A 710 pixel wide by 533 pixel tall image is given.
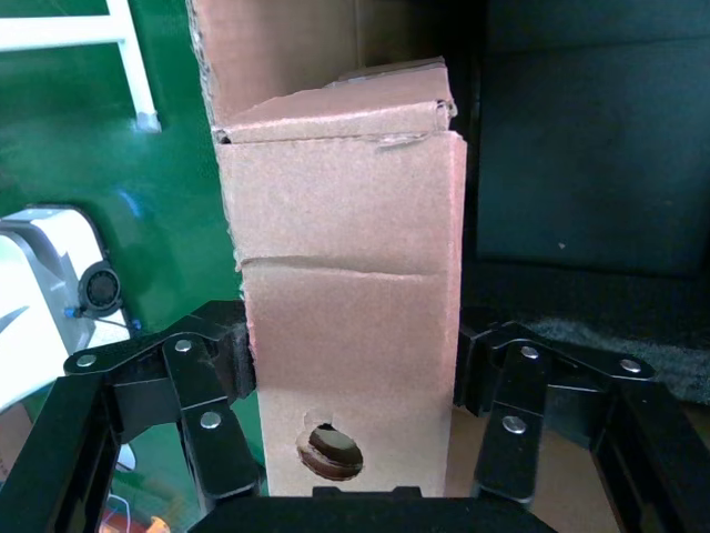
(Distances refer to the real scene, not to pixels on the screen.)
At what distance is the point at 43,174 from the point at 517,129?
187.5 centimetres

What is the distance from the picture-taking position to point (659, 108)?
0.321 meters

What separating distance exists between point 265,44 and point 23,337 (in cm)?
175.5

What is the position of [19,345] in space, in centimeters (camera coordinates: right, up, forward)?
(-114.0, -27.0, 153.5)

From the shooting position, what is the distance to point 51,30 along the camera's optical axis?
40.47 inches

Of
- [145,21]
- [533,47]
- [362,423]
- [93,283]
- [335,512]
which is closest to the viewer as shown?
[335,512]

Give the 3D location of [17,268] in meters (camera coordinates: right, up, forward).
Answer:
(-1.130, -0.005, 1.515)

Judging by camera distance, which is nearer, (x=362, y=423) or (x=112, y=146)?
(x=362, y=423)

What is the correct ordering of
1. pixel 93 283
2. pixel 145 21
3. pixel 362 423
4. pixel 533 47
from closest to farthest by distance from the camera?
pixel 362 423 → pixel 533 47 → pixel 145 21 → pixel 93 283

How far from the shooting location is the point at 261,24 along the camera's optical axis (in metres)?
0.218

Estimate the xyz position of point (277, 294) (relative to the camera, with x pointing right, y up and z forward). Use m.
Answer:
(-0.021, -0.008, 0.132)

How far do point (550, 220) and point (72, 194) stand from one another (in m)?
1.789

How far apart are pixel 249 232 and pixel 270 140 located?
0.082 feet

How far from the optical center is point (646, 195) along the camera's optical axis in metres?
0.350

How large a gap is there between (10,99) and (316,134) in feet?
6.471

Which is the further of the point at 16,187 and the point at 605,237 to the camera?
the point at 16,187

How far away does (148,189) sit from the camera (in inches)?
59.89

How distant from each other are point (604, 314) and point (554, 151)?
120 millimetres

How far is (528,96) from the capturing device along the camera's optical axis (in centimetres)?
34.9

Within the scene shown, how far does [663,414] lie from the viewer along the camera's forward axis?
105 millimetres

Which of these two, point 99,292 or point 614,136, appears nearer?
point 614,136

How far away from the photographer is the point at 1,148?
173.6 centimetres

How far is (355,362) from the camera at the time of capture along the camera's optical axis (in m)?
0.135
